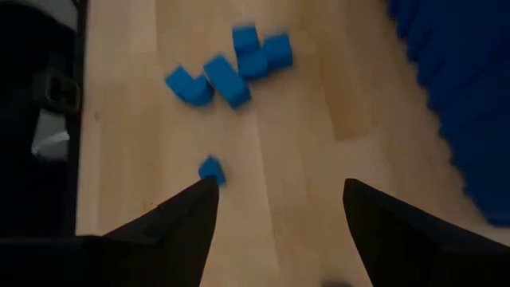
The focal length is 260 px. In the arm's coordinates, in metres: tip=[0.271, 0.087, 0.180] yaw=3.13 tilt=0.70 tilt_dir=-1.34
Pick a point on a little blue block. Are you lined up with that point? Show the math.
Little blue block: pixel (209, 171)
Going straight down, the gripper lands at: (299, 212)
Error right in the image ≈ -0.095 m
Error up in the image ≈ 0.045 m
Image right, in the arm's axes = (cos(yaw), sin(yaw)) = (cos(3.13), sin(3.13)) = (-1.000, 0.012)
Image up, in the arm's axes = (-sin(yaw), cos(yaw)) = (-0.012, -1.000)
Move = error right * image right + error up * image up = -0.095 * (-1.000, 0.012) + 0.045 * (-0.012, -1.000) = (0.094, -0.046) m
Goal = tip + move = (0.271, 0.087) + (0.094, -0.046) = (0.365, 0.041) m
Length of the move = sqrt(0.094^2 + (-0.046)^2) = 0.105 m
Lined up (within 0.02 m)? 0.105 >= 0.02, so no
